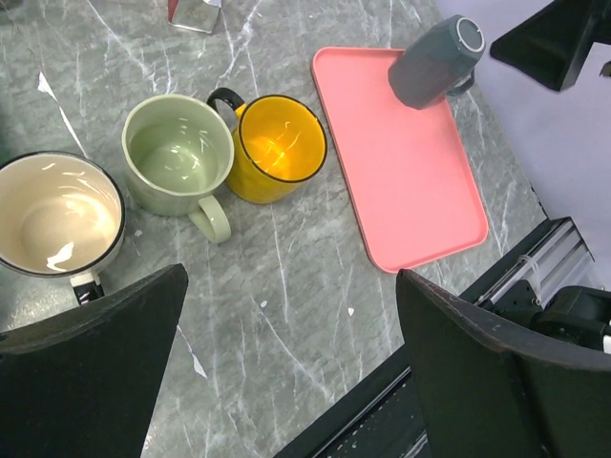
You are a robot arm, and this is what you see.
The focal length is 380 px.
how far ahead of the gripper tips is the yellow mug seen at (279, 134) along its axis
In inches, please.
10.1
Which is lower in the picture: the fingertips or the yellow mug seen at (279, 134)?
the fingertips
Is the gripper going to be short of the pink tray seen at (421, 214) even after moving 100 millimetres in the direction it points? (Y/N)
Y
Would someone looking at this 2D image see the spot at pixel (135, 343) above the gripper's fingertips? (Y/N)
N
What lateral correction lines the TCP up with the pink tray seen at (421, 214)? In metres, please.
0.163 to the right
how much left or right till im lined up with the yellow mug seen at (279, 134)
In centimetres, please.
2.5 to the left
